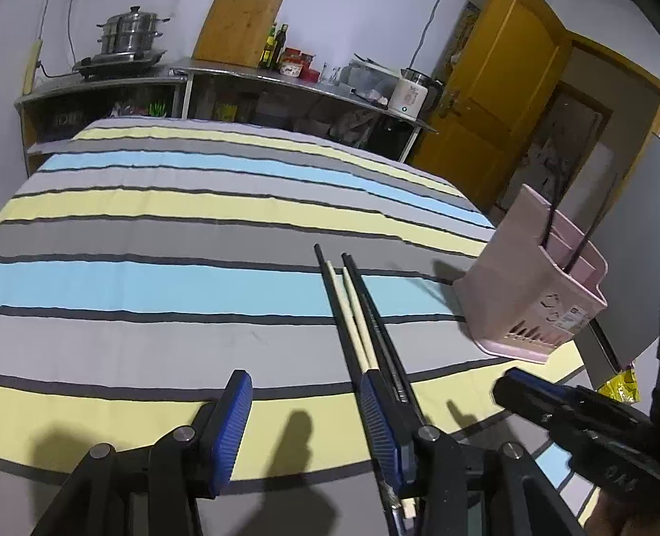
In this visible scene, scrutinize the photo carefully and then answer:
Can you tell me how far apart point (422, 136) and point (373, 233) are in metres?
1.337

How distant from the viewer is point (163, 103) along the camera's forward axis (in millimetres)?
852

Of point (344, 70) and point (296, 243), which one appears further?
point (344, 70)

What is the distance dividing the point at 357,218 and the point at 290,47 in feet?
4.482

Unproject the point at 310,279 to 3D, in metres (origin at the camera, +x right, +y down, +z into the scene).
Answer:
(-0.015, 0.009, 0.232)

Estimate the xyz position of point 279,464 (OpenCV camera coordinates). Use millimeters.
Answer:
(-25, 100, 125)

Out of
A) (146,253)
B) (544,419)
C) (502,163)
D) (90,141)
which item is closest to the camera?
(544,419)

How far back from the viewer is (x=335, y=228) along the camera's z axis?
0.295 m

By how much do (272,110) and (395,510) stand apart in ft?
5.006

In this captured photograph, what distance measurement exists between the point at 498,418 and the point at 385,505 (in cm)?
13.0

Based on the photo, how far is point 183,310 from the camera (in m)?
0.170

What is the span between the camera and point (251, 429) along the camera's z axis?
0.440ft

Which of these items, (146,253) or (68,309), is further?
(146,253)

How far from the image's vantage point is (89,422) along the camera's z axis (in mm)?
97

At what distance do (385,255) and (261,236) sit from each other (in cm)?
12.3

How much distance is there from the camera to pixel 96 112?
2.561 feet

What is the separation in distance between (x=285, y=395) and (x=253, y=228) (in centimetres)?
15.0

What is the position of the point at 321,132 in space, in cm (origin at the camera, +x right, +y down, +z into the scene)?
(-3.2, -71.8, 144.5)

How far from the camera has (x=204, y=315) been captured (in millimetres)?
173

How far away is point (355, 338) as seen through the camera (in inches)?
7.89

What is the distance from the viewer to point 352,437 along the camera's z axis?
0.150m

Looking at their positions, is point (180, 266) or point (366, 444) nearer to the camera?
point (366, 444)

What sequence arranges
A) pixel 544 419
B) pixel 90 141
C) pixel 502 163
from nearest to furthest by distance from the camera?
pixel 544 419
pixel 90 141
pixel 502 163
